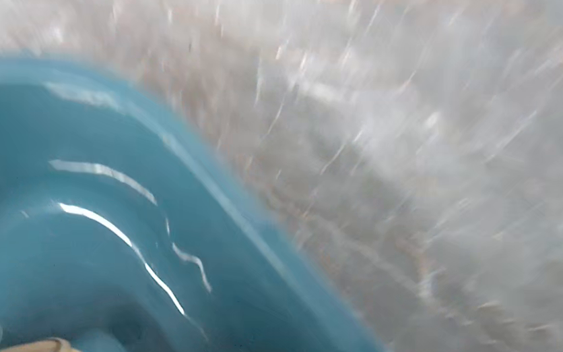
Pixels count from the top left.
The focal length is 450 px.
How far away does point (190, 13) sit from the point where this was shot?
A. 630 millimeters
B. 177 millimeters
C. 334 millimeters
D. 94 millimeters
B
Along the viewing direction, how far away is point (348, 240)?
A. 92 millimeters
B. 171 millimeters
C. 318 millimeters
B
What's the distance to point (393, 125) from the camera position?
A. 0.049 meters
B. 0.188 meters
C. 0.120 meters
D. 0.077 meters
B
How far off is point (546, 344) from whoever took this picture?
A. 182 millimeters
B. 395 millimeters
A
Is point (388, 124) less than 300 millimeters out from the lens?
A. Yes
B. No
A
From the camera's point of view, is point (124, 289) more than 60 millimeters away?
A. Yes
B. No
A
